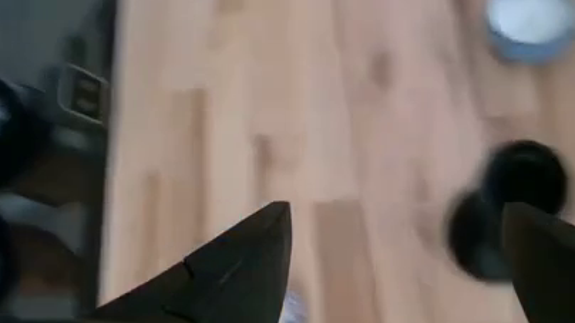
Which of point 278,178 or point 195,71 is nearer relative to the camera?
point 278,178

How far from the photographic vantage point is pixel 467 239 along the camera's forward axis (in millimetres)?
305

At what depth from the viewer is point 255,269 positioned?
0.081m

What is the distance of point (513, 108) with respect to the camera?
1.062 ft

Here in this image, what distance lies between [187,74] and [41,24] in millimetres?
1535

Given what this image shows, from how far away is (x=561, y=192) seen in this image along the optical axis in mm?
151

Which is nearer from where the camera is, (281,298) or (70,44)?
(281,298)

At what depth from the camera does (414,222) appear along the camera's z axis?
33.1cm

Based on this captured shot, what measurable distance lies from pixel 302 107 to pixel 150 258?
176mm

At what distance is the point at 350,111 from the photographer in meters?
0.372

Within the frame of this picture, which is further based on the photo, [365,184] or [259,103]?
[259,103]

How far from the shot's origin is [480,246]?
0.298m

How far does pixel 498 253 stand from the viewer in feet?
0.954

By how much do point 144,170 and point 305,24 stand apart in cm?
19.0

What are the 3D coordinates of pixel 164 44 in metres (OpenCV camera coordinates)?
(-0.115, -0.112, 0.461)

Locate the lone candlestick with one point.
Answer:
(504, 208)

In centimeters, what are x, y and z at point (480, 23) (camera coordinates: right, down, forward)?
(15.5, -11.2, 35.0)

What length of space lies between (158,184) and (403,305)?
9.03 inches
